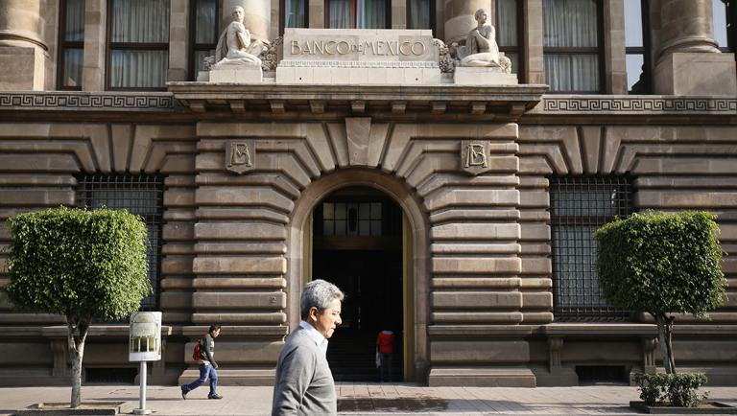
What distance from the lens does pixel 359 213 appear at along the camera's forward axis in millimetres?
31953

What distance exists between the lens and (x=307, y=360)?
587 cm

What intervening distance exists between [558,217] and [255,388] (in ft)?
30.5

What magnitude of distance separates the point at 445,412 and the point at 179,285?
338 inches

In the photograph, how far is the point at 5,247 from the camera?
20.9 meters

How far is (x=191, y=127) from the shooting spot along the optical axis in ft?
73.2

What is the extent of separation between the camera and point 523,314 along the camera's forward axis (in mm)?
21562

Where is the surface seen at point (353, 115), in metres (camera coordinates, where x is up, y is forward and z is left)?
(2.45, 21.89, 0.39)

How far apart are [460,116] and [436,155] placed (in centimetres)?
123

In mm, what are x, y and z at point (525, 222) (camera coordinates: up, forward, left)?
(-396, 22016, -4179)

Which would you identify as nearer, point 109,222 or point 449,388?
point 109,222

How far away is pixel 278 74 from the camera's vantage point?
71.3ft

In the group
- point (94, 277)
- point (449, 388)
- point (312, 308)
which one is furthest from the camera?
point (449, 388)

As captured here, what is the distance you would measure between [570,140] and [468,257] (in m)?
4.38

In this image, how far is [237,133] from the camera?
2181cm

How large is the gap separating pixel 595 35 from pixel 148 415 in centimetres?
1672

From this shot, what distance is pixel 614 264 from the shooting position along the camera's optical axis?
18.1 metres

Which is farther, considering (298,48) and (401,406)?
(298,48)

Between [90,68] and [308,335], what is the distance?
64.4 feet

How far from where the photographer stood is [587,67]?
24.5 meters

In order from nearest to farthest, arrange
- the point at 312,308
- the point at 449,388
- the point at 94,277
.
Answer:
the point at 312,308
the point at 94,277
the point at 449,388

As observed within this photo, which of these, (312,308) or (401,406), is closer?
(312,308)

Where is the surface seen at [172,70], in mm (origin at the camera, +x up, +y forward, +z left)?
(3928, 23578, 5598)
